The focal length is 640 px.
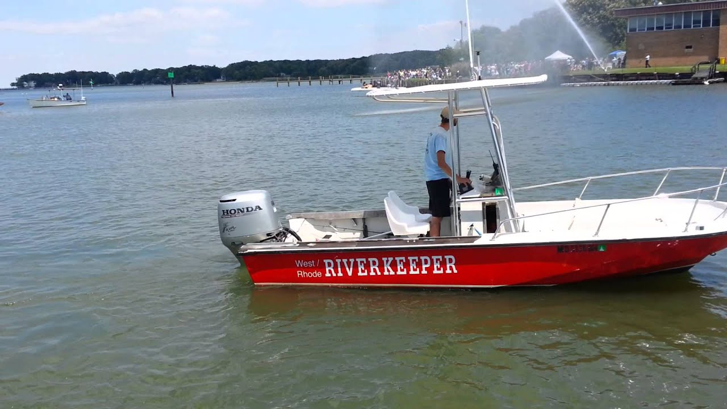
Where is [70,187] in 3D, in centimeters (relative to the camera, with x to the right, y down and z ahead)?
(-880, -52, 1927)

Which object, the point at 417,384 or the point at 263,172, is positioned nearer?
the point at 417,384

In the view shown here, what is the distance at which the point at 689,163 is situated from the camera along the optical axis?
17766 millimetres

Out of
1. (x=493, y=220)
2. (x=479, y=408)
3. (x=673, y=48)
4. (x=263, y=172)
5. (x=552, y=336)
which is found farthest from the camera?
(x=673, y=48)

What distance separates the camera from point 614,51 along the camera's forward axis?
77562mm

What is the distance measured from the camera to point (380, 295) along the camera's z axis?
355 inches

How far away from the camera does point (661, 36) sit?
57531mm

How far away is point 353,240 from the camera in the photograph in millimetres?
9820

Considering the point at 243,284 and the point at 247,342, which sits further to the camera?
the point at 243,284

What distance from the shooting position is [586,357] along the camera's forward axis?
7098 millimetres

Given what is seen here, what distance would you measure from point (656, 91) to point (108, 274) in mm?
43139

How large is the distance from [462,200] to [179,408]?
444cm

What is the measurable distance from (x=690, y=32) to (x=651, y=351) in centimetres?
5740

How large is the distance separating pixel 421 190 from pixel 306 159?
7.72 m

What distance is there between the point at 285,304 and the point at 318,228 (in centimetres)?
181

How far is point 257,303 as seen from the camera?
9148 mm

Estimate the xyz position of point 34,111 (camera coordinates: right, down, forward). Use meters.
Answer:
(-39.42, -11.21, 76.94)

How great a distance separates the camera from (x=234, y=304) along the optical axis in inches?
362

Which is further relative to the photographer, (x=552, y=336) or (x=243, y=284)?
(x=243, y=284)

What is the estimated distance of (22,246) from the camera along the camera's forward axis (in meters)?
12.5

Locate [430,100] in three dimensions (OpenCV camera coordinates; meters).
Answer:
(0.95, -1.48, 9.09)

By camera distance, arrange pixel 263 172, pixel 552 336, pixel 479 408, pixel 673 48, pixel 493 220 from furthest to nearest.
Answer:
1. pixel 673 48
2. pixel 263 172
3. pixel 493 220
4. pixel 552 336
5. pixel 479 408

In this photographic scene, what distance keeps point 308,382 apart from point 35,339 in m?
3.95
